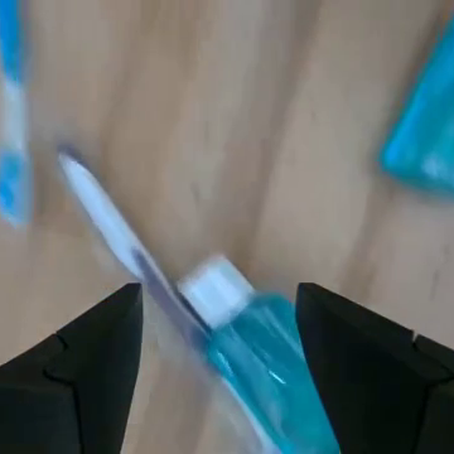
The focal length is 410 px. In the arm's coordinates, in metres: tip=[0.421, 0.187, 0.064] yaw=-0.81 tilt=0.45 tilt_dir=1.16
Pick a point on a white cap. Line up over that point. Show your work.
White cap: at (216, 289)
Where the gripper would land: (229, 285)
Gap right in the image ≈ -0.004 m
Gap up in the image ≈ -0.002 m
Image right, in the arm's axes = (cos(yaw), sin(yaw)) = (cos(-0.81), sin(-0.81)) = (0.689, -0.724)
Image up, in the arm's axes = (-sin(yaw), cos(yaw)) = (0.724, 0.689)
Move = gap right × image right + gap up × image up = -0.004 × (0.689, -0.724) + (-0.002) × (0.724, 0.689) = (-0.004, 0.002) m
New position = tip + move = (0.421, 0.187) + (-0.004, 0.002) = (0.417, 0.189) m
Length of the move = √((-0.004)² + 0.002²) = 0.004 m
Lined up before the move (within 0.02 m)? 0.004 < 0.02, so yes
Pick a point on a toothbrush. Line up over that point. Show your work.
Toothbrush: at (10, 188)
Where the gripper would land: (229, 285)
Gap right in the image ≈ -0.095 m
Gap up in the image ≈ 0.039 m
Image right, in the arm's axes = (cos(yaw), sin(yaw)) = (cos(-0.81), sin(-0.81)) = (0.689, -0.724)
Image up, in the arm's axes = (-sin(yaw), cos(yaw)) = (0.724, 0.689)
Move = gap right × image right + gap up × image up = -0.095 × (0.689, -0.724) + 0.039 × (0.724, 0.689) = (-0.037, 0.096) m
New position = tip + move = (0.421, 0.187) + (-0.037, 0.096) = (0.384, 0.283) m
Length of the move = √((-0.037)² + 0.096²) = 0.103 m
Lined up before the move (within 0.02 m)? 0.103 ≥ 0.02, so no
